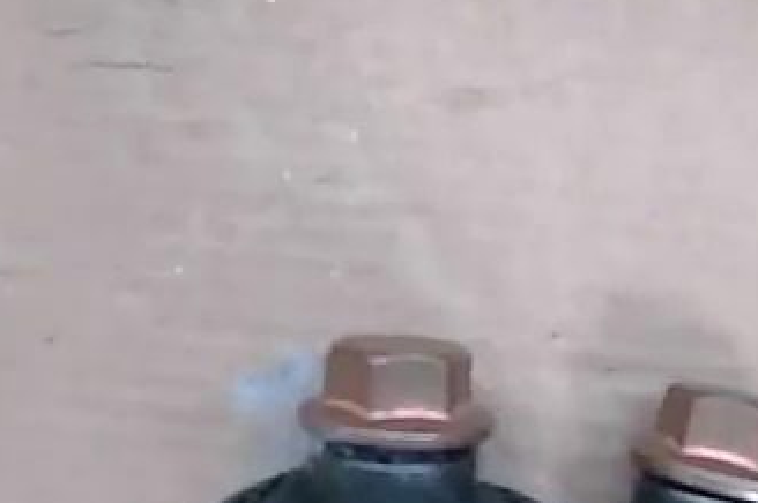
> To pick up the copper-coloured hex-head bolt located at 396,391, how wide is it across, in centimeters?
1.6 cm
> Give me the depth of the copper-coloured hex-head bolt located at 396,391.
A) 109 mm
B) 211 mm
A
